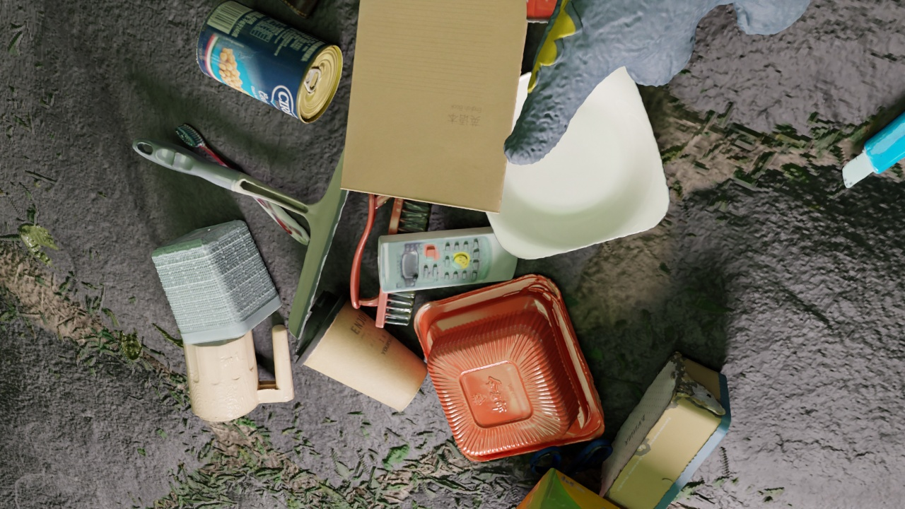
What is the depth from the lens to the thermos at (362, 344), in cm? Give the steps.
Edge pixels: (305, 325), (424, 380)
True span across the view: about 14.3 cm
Apparent span = sqrt((424 - 305)^2 + (380 - 325)^2) = 131 px
Focal length: about 650 px
Depth = focal length * true span / apparent span = 650 * 14.3 / 131 = 71.0 cm
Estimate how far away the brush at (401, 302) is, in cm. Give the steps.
Edge pixels: (400, 198), (376, 327)
True span across the view: about 13.2 cm
Apparent span = sqrt((400 - 376)^2 + (327 - 198)^2) = 131 px
Depth = focal length * true span / apparent span = 650 * 13.2 / 131 = 65.5 cm
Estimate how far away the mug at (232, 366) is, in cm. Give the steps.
Edge pixels: (187, 385), (291, 363)
True span across the view: about 12.8 cm
Apparent span = sqrt((291 - 187)^2 + (385 - 363)^2) = 106 px
Depth = focal length * true span / apparent span = 650 * 12.8 / 106 = 78.5 cm
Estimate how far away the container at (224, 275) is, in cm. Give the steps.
Edge pixels: (196, 229), (237, 338)
True span across the view: about 13.0 cm
Apparent span = sqrt((237 - 196)^2 + (338 - 229)^2) = 116 px
Depth = focal length * true span / apparent span = 650 * 13.0 / 116 = 72.8 cm
